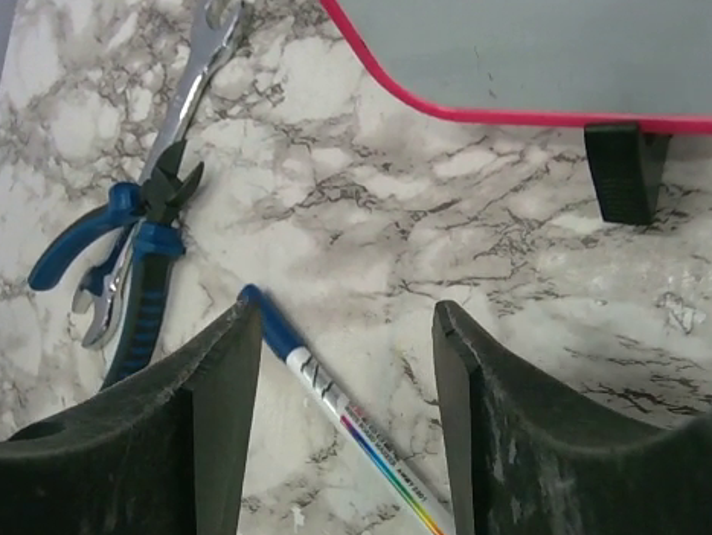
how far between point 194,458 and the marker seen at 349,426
130 millimeters
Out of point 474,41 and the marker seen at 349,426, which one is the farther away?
the marker seen at 349,426
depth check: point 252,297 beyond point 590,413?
yes
